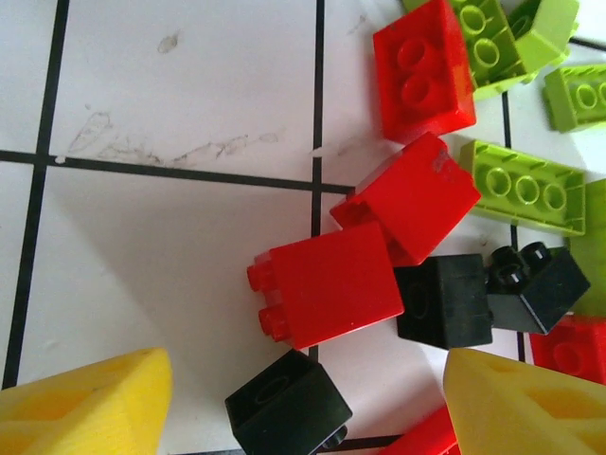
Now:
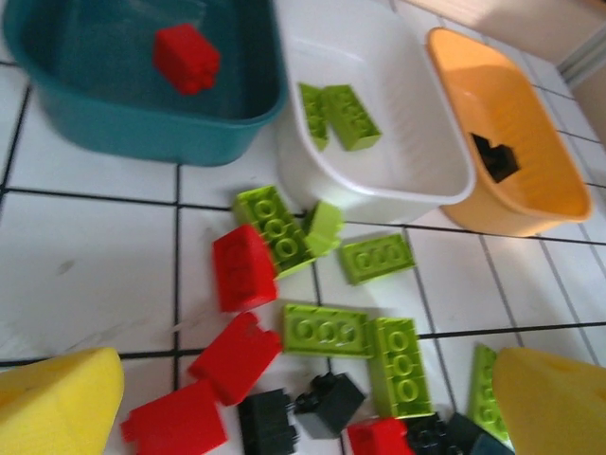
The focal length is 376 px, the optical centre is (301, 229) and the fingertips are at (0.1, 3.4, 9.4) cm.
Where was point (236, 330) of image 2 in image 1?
[419, 159]
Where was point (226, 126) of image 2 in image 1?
out of view
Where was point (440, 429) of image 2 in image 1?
out of view
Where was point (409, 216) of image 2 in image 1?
out of view
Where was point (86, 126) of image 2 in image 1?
out of view
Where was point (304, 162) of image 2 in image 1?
out of view
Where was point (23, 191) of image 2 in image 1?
out of view
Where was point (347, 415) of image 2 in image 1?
[564, 306]
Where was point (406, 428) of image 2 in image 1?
out of view
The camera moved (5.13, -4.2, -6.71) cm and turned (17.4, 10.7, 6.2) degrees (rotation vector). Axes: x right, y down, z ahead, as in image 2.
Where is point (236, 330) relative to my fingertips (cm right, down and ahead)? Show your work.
Match in image 1: (419, 159)
Lens distortion: small
With the camera's turn undone = (419, 159) rotated by (-17.4, -10.7, -6.2) degrees = (342, 267)
Disparity in x = 342 - 236 = 106 px
Pixels from centre = 342 - 301 = 41 px
Depth = (focal length * move right - pixels from centre * move ahead) / disparity = (376 * 5.13 - 41 * (-6.71)) / 106 = (1928.88 - (-275.11)) / 106 = 2203.99 / 106 = 20.8 cm
Right of the camera = (x - centre x) * depth / focal length = (236 - 301) * 20.8 / 376 = -3.6 cm
Down from the camera = (y - centre y) * depth / focal length = (330 - 229) * 20.8 / 376 = 5.6 cm
Offset = (right, down, depth) - fingertips = (-3.6, 5.6, 20.8) - (0.1, 3.4, 9.4) = (-3.7, 2.2, 11.4) cm
Between the fingers? no
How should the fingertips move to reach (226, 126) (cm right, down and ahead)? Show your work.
Match in image 1: out of view, so can't triangulate
Estimated depth ≈ 22.6 cm
Right of the camera = (x - centre x) * depth / focal length = (226 - 301) * 22.6 / 376 = -4.5 cm
Down from the camera = (y - centre y) * depth / focal length = (126 - 229) * 22.6 / 376 = -6.2 cm
Offset = (right, down, depth) - fingertips = (-4.5, -6.2, 22.6) - (0.1, 3.4, 9.4) = (-4.6, -9.6, 13.2) cm
Between the fingers? no
